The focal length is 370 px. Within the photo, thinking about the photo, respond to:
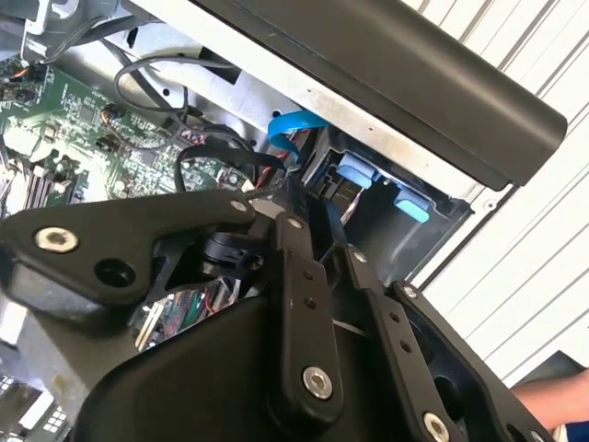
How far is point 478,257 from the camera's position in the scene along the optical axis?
1.129 feet

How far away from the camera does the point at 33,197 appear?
33.1 cm

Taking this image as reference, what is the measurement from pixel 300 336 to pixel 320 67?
0.334ft

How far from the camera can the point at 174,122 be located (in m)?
0.30

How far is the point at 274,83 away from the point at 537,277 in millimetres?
337

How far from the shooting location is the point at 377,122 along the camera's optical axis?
0.14 meters

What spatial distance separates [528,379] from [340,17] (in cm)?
60.0

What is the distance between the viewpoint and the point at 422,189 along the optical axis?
0.556 feet

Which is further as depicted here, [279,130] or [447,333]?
[279,130]

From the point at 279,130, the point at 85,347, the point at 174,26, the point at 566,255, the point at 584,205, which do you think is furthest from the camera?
the point at 566,255

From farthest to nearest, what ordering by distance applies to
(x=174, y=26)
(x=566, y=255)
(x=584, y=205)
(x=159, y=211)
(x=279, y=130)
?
(x=566, y=255)
(x=584, y=205)
(x=279, y=130)
(x=174, y=26)
(x=159, y=211)

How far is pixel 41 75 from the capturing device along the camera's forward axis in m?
0.30

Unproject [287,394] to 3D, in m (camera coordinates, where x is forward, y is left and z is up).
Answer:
(0.060, 0.001, -0.029)

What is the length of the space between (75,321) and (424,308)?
3.67 inches

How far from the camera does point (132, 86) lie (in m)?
0.30

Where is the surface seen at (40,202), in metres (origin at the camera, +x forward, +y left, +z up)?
(0.327, 0.229, 0.016)

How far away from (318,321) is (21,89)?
13.64 inches

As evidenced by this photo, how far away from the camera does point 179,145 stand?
30.9cm

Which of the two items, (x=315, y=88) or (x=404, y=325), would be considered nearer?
(x=404, y=325)

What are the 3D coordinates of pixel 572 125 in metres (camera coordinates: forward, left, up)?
(0.282, -0.219, 0.073)

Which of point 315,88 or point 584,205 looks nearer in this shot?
point 315,88

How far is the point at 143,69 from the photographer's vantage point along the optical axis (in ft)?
0.98
